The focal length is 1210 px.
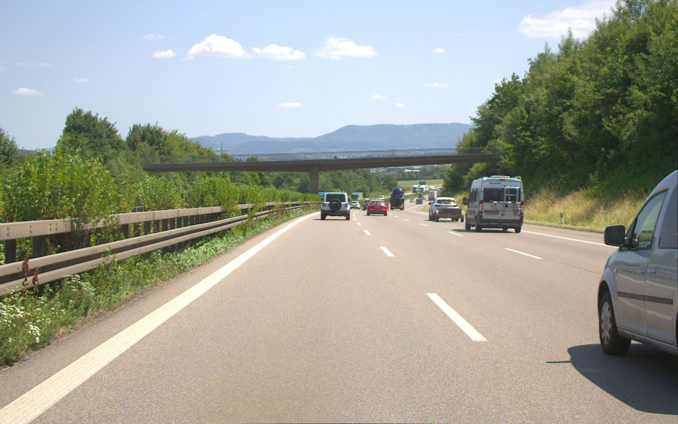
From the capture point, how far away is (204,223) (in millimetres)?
33128

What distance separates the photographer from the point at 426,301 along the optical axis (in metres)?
17.3

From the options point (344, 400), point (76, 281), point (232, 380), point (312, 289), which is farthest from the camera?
point (312, 289)

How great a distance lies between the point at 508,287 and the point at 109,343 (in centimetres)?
957

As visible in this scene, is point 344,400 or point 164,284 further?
point 164,284

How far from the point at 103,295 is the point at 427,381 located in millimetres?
5868

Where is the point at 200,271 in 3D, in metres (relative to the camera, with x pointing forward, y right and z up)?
(22.90, -2.58, -1.21)

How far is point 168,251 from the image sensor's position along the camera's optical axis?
23208 millimetres

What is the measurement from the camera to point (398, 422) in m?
7.99

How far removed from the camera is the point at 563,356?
11.5 meters

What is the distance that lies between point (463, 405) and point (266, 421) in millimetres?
1583

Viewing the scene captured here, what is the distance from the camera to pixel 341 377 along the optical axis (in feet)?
33.0

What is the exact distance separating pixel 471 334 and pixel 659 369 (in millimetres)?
3406

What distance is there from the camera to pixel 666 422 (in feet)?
26.6

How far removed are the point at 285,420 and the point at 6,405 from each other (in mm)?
2024

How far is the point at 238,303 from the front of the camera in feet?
54.3

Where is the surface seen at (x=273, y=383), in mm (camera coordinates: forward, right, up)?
(9623, -504, -1390)

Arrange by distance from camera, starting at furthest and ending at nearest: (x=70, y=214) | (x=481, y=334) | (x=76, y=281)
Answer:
(x=70, y=214)
(x=76, y=281)
(x=481, y=334)

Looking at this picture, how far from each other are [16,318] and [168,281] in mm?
9384

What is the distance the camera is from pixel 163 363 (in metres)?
10.6

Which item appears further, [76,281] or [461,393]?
[76,281]

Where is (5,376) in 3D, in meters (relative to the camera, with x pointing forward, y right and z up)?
(9.79, -2.68, -1.36)

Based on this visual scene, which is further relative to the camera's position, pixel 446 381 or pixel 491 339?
pixel 491 339
